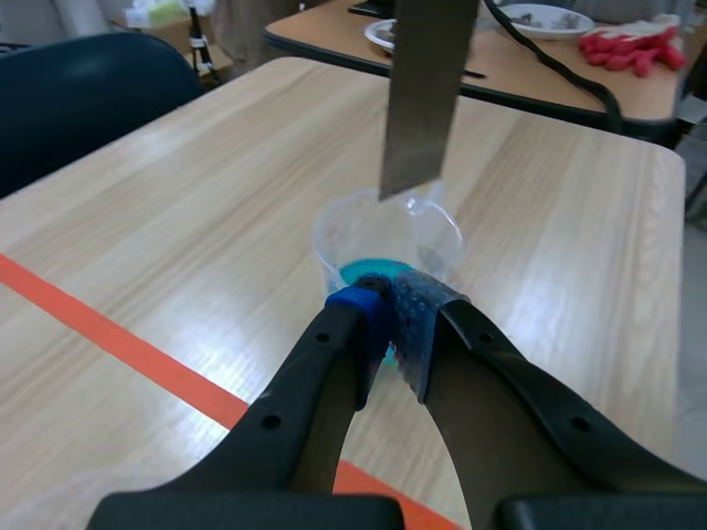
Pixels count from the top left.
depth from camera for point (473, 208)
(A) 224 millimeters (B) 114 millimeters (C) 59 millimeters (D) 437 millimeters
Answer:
D
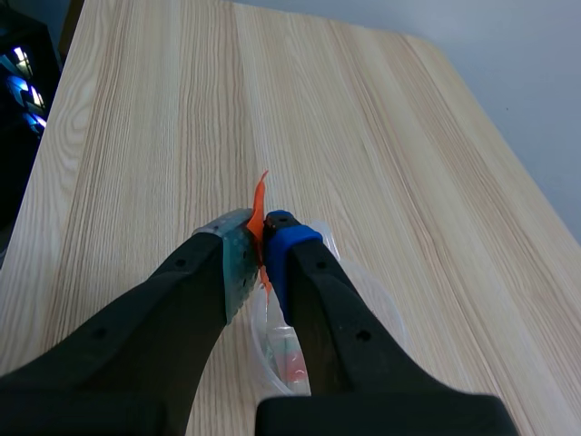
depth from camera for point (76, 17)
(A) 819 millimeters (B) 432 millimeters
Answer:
A
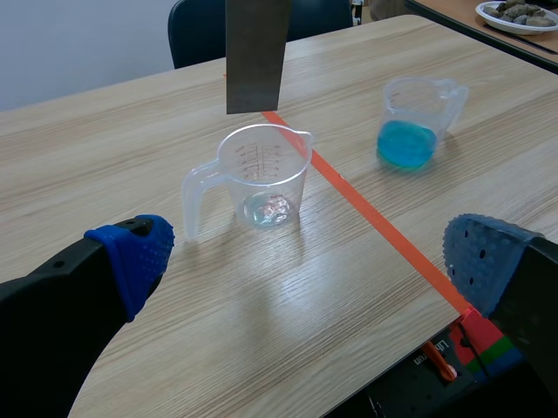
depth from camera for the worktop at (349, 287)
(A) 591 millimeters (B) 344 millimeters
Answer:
B
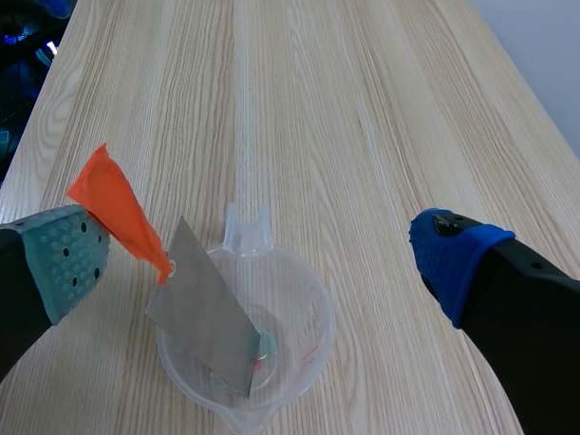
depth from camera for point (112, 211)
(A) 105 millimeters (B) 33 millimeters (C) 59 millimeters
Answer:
A
